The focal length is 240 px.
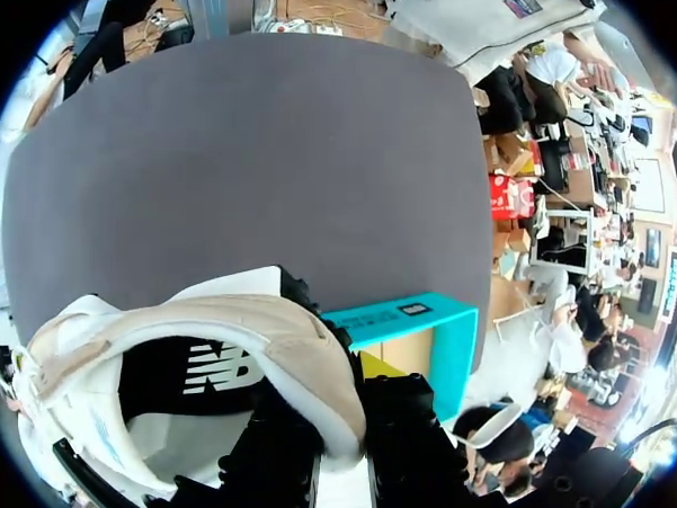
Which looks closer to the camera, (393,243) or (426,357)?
(393,243)

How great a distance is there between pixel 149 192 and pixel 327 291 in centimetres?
40.2

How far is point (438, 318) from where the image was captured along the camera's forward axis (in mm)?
379

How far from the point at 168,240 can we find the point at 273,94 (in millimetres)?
341

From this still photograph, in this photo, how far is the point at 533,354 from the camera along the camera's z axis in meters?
2.189

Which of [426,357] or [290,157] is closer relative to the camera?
[290,157]

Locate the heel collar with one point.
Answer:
[269, 336]

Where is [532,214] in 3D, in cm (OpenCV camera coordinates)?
(138.8, -29.8, 128.0)

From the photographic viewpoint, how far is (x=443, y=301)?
1.483 feet

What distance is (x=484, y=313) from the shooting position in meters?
0.606

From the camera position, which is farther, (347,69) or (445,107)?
(445,107)

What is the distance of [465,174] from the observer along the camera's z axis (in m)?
0.532

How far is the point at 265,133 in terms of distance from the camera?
0.387 meters

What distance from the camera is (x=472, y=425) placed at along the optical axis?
1099 millimetres

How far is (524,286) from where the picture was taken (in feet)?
6.086

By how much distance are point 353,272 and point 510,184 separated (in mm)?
1376

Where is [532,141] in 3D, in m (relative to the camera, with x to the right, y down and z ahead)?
(1.374, -0.825, 1.136)

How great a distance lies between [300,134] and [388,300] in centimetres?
38.0
